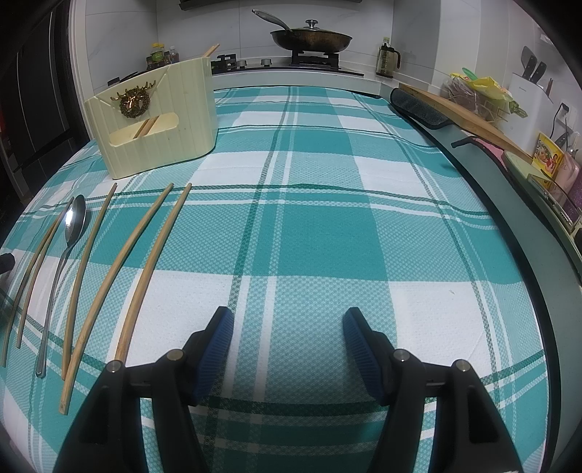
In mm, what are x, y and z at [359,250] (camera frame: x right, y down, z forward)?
(50, -1, 151)

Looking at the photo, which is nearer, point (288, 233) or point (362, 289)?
point (362, 289)

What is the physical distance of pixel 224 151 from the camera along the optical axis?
24.8 centimetres

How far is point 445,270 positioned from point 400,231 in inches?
1.93

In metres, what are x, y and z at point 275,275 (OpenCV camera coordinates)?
(-0.007, 0.015, 0.139)

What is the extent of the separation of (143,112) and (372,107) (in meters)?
0.486

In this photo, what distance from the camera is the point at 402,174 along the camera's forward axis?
220 millimetres

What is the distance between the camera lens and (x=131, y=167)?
0.219 metres

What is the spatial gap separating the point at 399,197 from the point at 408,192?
0.020m

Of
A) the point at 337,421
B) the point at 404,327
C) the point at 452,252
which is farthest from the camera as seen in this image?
the point at 452,252

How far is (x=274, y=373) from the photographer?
102mm

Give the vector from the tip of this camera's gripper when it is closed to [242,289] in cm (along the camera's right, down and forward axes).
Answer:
(-2.8, -1.4, 0.3)

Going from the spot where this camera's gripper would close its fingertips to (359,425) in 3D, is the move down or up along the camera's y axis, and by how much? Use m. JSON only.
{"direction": "down", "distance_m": 0.049}

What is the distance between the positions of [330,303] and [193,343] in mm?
78

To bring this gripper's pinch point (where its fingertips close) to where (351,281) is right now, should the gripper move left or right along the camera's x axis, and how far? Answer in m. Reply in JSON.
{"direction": "right", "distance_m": 0.039}

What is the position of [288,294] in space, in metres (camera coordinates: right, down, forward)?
(0.000, 0.025, 0.130)

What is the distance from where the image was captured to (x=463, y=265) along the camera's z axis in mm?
141

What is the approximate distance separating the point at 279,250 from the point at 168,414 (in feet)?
0.393

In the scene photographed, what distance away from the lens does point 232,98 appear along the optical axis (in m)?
0.449

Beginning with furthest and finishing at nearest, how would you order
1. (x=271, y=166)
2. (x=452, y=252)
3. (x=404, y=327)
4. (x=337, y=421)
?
(x=271, y=166) > (x=452, y=252) > (x=404, y=327) > (x=337, y=421)

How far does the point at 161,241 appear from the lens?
0.156m

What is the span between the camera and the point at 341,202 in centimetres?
18.4

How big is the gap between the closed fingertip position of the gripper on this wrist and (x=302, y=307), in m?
0.010

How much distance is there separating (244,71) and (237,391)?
784 millimetres

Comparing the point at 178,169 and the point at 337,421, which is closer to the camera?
the point at 337,421

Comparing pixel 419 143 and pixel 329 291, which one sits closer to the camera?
pixel 329 291

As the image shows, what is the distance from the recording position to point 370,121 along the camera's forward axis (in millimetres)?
339
